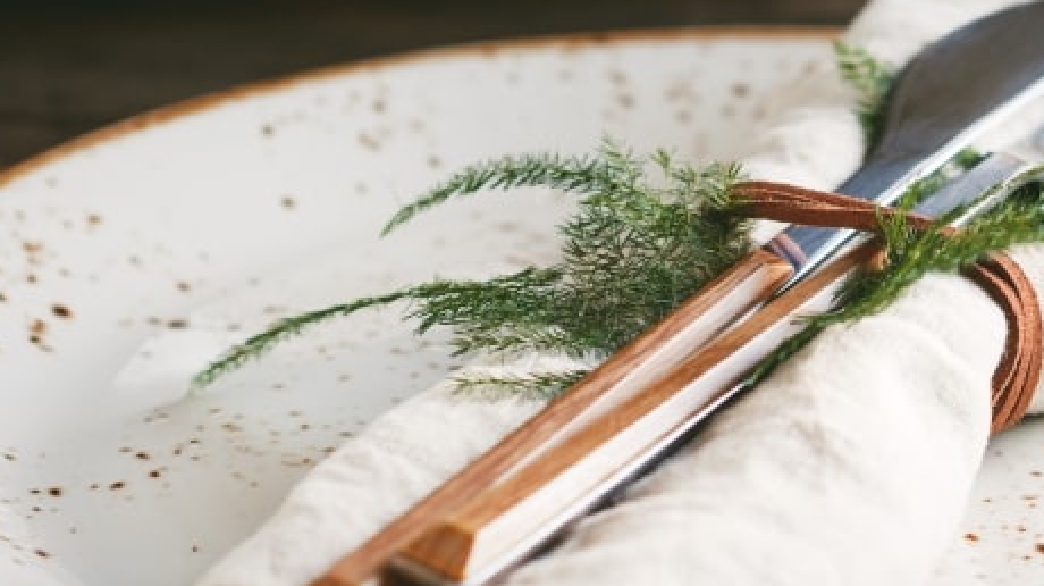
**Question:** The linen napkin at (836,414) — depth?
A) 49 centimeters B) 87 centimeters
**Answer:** A

